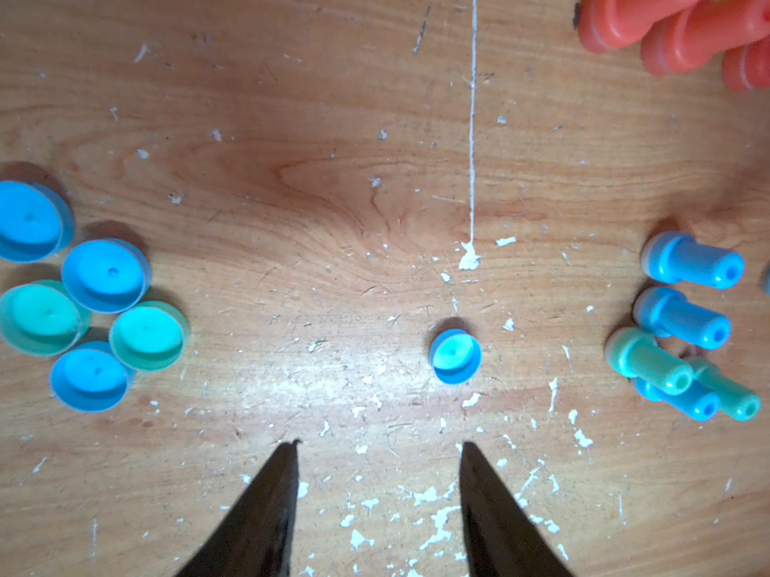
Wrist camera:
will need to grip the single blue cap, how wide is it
around 27mm

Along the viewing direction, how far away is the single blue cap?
around 173mm

